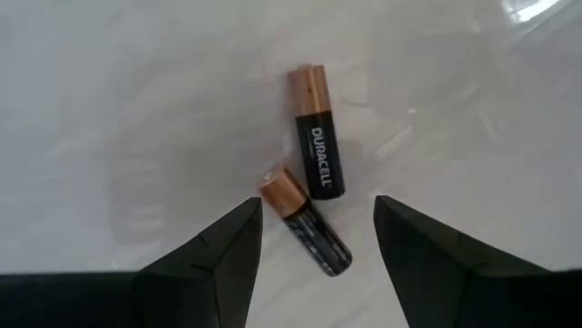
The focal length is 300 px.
Prompt: How long does the small battery @ <314, 117> measure from end to end? Roughly is fine.
Response: Judging from the image, the small battery @ <314, 117> is about 5 centimeters long.

Prompt: Does the small battery @ <314, 117> measure less than 3 centimeters from side to side?
Response: Yes.

Prompt: How far is the small battery @ <314, 117> from me, looking through this camera? Roughly is fine.
Response: The small battery @ <314, 117> is at a depth of 11 centimeters.

